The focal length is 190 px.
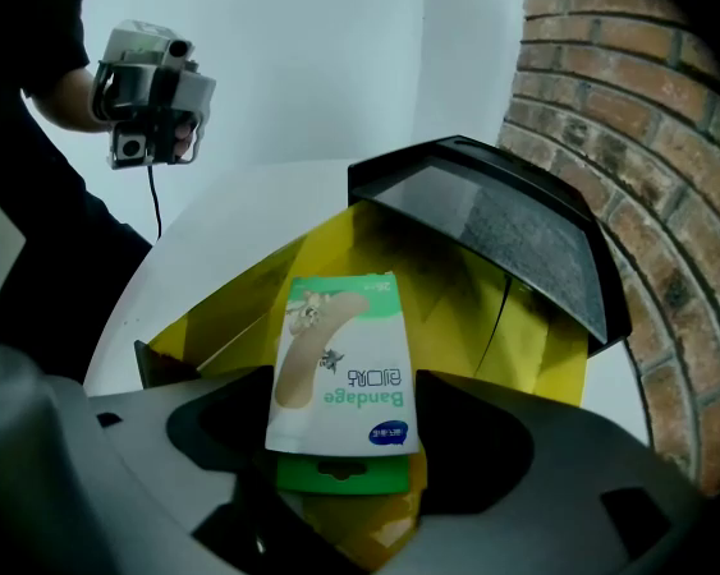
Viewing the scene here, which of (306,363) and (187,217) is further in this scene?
(187,217)

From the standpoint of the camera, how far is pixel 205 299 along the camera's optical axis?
0.292 ft

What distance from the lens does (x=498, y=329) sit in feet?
0.442

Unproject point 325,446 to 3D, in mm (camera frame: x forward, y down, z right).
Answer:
(65, 65, -13)

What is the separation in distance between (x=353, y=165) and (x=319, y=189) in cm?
15.8

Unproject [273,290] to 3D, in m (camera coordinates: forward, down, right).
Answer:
(0.131, 0.003, -0.063)

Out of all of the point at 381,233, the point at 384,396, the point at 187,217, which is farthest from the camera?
the point at 187,217

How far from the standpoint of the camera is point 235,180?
286 millimetres

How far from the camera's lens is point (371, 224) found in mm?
175

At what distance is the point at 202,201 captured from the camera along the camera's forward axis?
9.73 inches

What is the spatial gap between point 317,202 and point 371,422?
245 millimetres

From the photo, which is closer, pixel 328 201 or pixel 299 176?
pixel 328 201

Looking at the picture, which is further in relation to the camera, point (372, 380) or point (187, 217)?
point (187, 217)

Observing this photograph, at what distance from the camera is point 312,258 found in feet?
0.473

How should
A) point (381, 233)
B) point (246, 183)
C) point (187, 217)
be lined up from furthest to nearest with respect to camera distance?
point (246, 183) > point (187, 217) > point (381, 233)

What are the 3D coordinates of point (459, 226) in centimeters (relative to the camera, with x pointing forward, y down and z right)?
(11.2, -3.8, 6.4)

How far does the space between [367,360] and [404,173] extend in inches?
6.28

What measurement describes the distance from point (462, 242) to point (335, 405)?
107mm

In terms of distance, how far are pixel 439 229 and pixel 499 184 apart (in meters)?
0.129

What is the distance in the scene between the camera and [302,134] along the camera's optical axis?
12.30 inches

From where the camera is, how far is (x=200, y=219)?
216mm

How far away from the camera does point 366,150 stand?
1.183 ft

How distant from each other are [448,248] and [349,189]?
0.374ft
